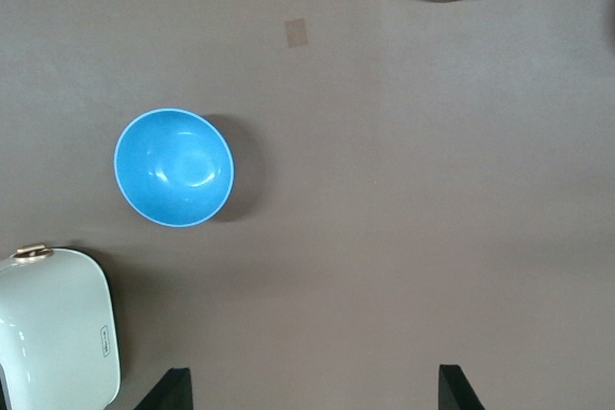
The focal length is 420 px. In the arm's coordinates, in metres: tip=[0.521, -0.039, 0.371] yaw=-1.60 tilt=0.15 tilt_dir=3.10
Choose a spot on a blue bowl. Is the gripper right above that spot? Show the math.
Blue bowl: at (173, 160)
Spot straight below the gripper: (335, 195)
Gap right in the picture ≈ -0.199 m
Gap up in the picture ≈ 0.049 m
Picture right, in the arm's axes = (cos(yaw), sin(yaw)) = (cos(-1.60), sin(-1.60)) = (-0.029, -1.000)
Picture up, in the arm's axes = (-sin(yaw), cos(yaw)) = (1.000, -0.029)
Move = gap right × picture right + gap up × picture up = -0.199 × (-0.029, -1.000) + 0.049 × (1.000, -0.029) = (0.055, 0.198) m
Target = tip + move = (0.521, -0.039) + (0.055, 0.198) = (0.576, 0.159) m
Distance to move = √(0.055² + 0.198²) = 0.205 m
Lined up (within 0.02 m)? 0.205 ≥ 0.02, so no
